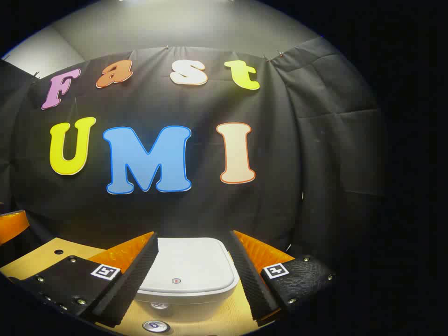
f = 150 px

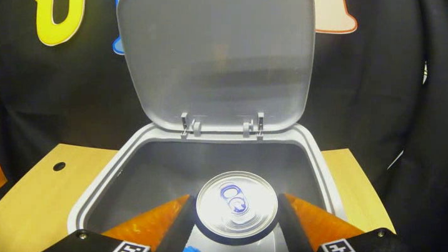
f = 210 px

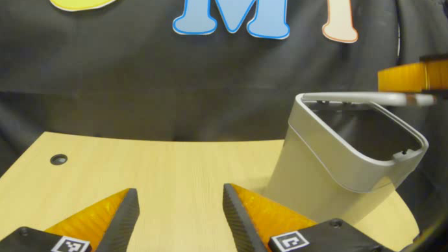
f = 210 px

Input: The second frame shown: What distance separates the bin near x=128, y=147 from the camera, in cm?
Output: Roughly 23.1 cm.
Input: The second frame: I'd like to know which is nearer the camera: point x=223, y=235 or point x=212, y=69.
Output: Point x=223, y=235.
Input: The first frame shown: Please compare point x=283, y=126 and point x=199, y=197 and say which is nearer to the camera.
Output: Point x=199, y=197.
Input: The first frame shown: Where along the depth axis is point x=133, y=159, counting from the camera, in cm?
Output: Roughly 49.8 cm.
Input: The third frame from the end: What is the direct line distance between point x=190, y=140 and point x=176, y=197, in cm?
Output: Roughly 27.2 cm.
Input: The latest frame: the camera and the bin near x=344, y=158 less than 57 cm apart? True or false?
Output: True.
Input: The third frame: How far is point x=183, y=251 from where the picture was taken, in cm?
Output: Roughly 41.8 cm.
